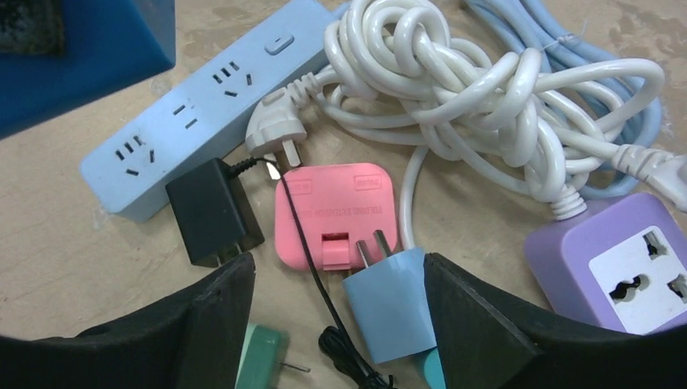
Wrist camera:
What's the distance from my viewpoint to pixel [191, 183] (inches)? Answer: 8.1in.
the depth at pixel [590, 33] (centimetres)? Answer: 24.9cm.
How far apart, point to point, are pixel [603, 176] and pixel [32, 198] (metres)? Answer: 0.348m.
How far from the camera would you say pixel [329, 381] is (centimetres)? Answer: 19.3cm.
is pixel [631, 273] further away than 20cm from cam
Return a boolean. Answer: False
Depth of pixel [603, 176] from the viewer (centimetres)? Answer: 21.6cm.
